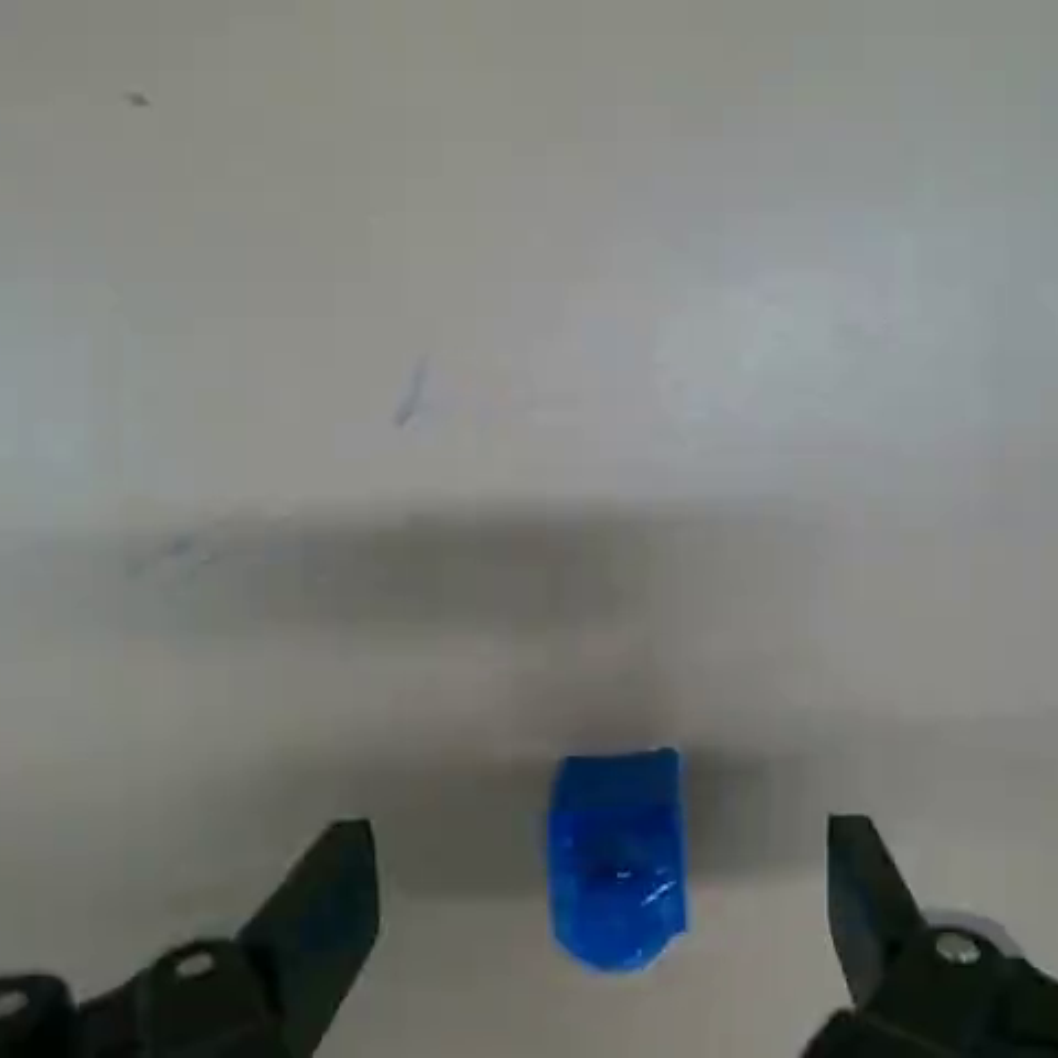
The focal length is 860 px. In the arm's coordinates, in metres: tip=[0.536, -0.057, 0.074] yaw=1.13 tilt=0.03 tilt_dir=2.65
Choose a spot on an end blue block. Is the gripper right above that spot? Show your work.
End blue block: at (616, 810)
Where the gripper would land: (623, 720)
Gap right in the image ≈ 0.000 m
Gap up in the image ≈ -0.010 m
Image right, in the arm's axes = (cos(yaw), sin(yaw)) = (cos(1.13), sin(1.13)) = (0.427, 0.904)
Image up, in the arm's axes = (-sin(yaw), cos(yaw)) = (-0.904, 0.427)
Move = gap right * image right + gap up * image up = 0.000 * (0.427, 0.904) + (-0.010) * (-0.904, 0.427) = (0.009, -0.004) m
Goal = tip + move = (0.536, -0.057) + (0.009, -0.004) = (0.545, -0.061) m
Length of the move = sqrt(0.009^2 + (-0.004)^2) = 0.010 m
Lined up (within 0.02 m)? 0.010 < 0.02, so yes
